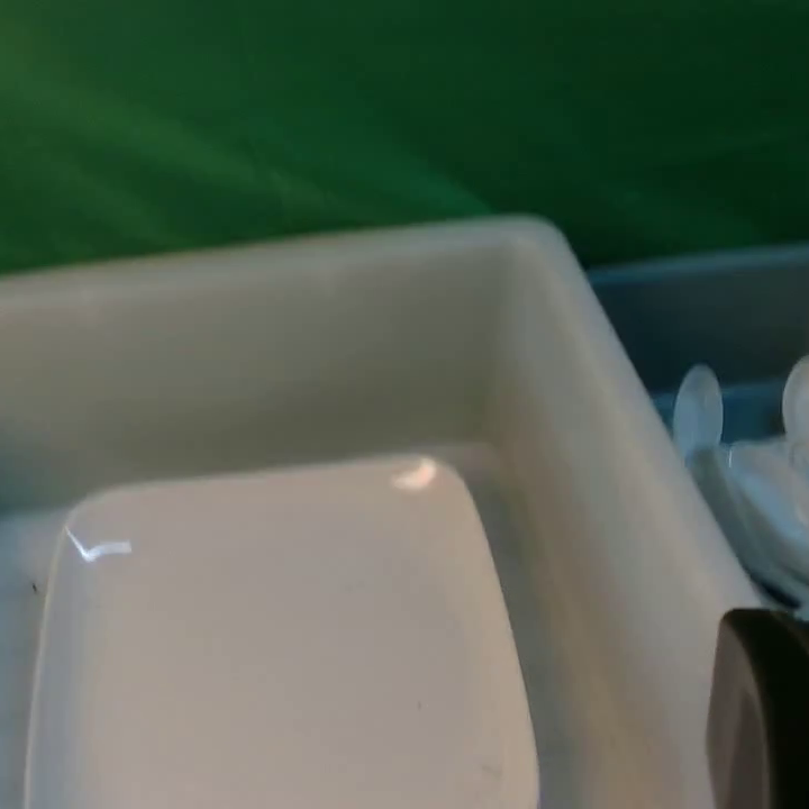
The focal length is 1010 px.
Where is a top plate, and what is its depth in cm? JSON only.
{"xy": [276, 642], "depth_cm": 53.5}
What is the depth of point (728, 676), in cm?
10.4
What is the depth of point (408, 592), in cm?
55.4
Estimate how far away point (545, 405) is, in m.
0.58
